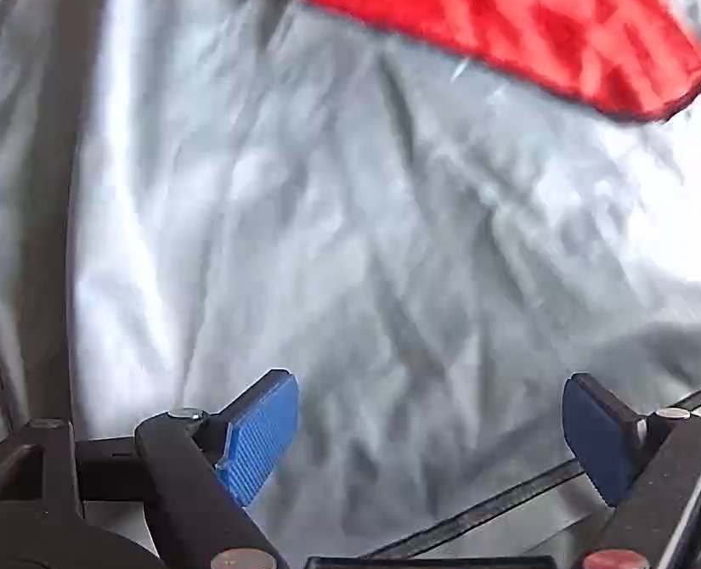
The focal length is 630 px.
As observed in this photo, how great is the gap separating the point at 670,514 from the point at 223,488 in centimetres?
5.9

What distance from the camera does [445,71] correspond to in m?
0.237

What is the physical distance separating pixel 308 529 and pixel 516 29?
239 mm

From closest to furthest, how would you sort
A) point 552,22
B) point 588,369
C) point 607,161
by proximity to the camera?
point 588,369
point 607,161
point 552,22

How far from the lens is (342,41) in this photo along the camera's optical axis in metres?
0.225

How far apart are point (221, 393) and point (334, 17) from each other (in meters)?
0.152

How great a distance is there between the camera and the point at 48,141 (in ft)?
0.544

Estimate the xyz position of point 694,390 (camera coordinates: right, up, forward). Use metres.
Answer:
(0.123, -0.041, 0.205)

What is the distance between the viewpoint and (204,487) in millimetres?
83

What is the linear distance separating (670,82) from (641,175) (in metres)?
0.106

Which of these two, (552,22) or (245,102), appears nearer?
(245,102)

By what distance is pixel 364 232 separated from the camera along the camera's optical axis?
0.190 m

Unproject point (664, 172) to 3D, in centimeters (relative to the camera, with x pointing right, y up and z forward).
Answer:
(14.3, 5.0, 26.4)

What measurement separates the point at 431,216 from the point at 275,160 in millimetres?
52

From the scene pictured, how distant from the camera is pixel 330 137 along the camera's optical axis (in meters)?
0.201

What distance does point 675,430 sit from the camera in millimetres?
91

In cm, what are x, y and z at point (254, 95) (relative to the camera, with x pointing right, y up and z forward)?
(-3.2, 6.0, 19.8)

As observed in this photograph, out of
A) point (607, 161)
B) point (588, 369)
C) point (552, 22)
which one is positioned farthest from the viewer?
point (552, 22)

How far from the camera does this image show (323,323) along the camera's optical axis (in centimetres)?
17.2

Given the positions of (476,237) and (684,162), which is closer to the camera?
(476,237)

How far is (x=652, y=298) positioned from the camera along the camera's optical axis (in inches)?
8.61

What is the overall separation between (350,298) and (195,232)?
47 mm

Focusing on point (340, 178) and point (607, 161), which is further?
point (607, 161)
